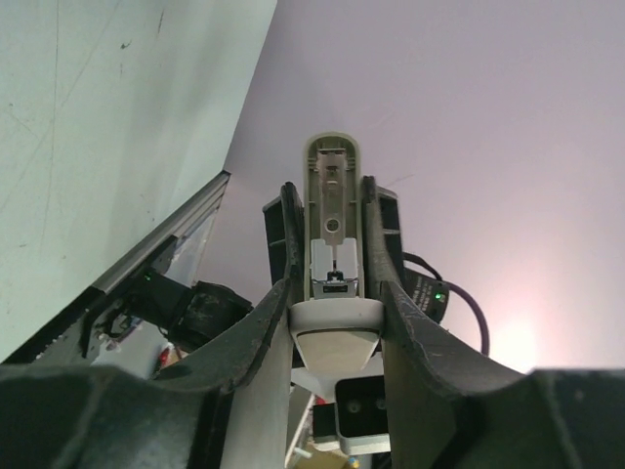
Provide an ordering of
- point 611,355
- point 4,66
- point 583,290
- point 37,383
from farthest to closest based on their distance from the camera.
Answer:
point 611,355 > point 583,290 > point 4,66 > point 37,383

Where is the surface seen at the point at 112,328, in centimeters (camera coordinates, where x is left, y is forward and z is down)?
(24.1, 52.4, 11.4)

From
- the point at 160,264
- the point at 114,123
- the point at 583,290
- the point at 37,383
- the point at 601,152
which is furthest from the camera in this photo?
the point at 583,290

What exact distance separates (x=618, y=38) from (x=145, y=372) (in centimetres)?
105.4

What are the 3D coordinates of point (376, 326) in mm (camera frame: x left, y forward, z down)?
(-19, 121, 27)

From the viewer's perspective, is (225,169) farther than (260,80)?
Yes

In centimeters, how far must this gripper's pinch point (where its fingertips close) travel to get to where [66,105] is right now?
23.9

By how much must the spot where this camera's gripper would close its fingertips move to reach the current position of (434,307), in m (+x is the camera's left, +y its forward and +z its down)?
(-0.091, 0.189, 0.041)

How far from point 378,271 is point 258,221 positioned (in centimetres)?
72.2

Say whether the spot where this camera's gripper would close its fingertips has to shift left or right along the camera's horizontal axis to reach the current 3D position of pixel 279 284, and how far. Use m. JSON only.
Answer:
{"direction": "left", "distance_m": 0.019}

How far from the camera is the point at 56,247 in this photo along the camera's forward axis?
13.89 inches

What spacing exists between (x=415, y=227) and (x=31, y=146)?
63.9 cm

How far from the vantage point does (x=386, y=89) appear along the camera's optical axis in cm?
68.4

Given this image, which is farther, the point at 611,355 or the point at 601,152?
the point at 611,355

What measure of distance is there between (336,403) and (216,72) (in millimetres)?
408

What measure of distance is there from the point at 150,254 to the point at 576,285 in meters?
0.758

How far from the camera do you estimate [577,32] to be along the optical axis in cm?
58.7

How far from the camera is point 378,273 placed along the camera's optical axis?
0.148 metres

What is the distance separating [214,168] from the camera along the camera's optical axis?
70.3 cm

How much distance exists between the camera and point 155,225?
0.558 m

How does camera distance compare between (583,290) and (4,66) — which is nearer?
(4,66)

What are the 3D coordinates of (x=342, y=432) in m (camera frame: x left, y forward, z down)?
(-0.019, 0.257, 0.122)

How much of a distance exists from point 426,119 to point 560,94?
20.9 cm

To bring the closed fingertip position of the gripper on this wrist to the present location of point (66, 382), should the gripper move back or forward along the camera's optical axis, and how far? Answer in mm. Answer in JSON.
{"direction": "back", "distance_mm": 115}

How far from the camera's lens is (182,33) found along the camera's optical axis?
0.386 metres

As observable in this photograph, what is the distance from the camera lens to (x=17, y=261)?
31.1 centimetres

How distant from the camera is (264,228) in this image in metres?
0.862
